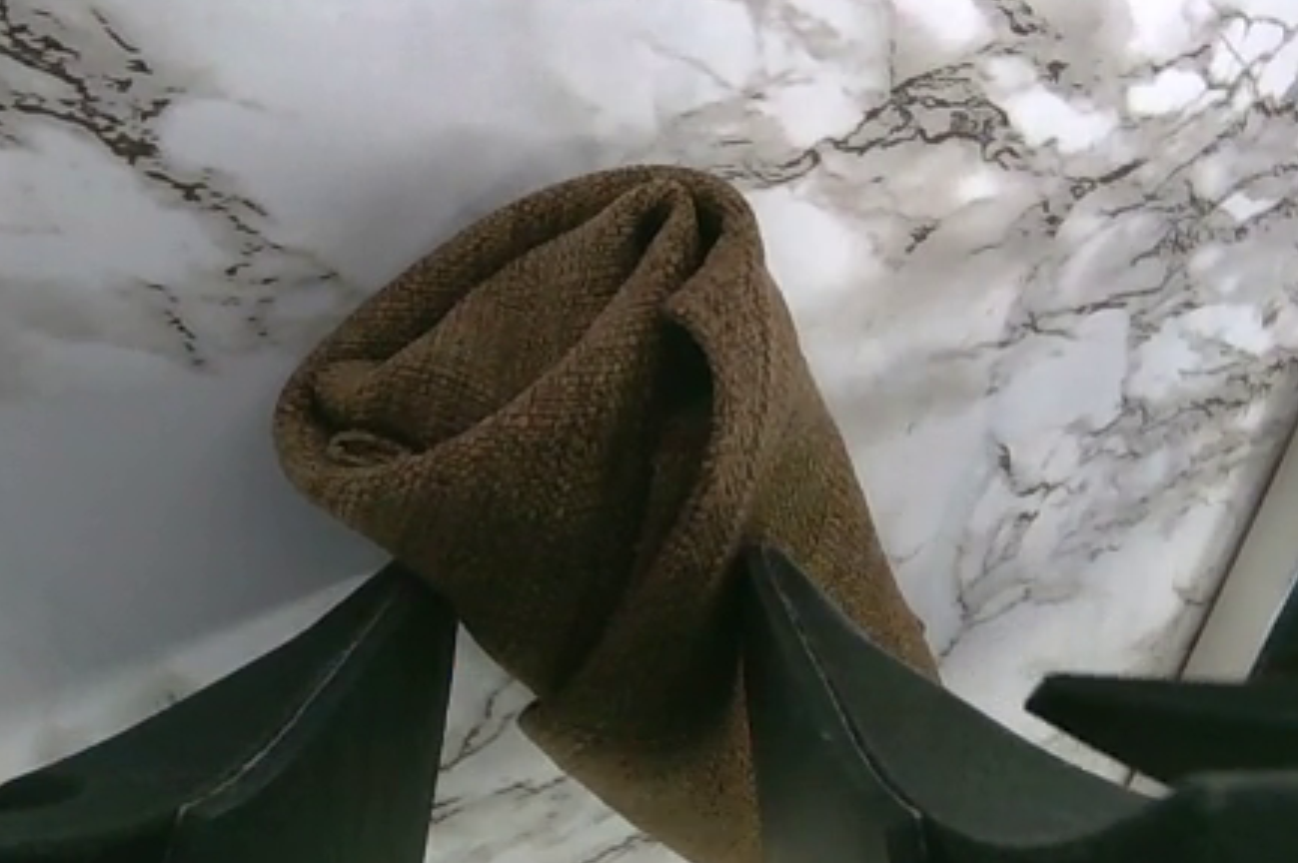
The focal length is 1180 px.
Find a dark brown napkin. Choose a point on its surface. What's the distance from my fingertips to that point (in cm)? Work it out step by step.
Where the fingertips would meet: pixel (596, 573), depth ≈ 14.9 cm
Dark brown napkin: pixel (568, 412), depth ≈ 12.8 cm
Ahead = object depth - fingertip depth = 12.8 - 14.9 = -2.1 cm
Right of the fingertips ≈ -0.2 cm
Down from the fingertips ≈ -2.0 cm
Straight-line distance = sqrt(ahead^2 + right^2 + down^2) = sqrt((-2.1)^2 + (-0.2)^2 + (-2.0)^2) = 2.9 cm
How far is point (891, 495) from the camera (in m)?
0.217
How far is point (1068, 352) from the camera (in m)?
0.232
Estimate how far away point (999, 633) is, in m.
0.264
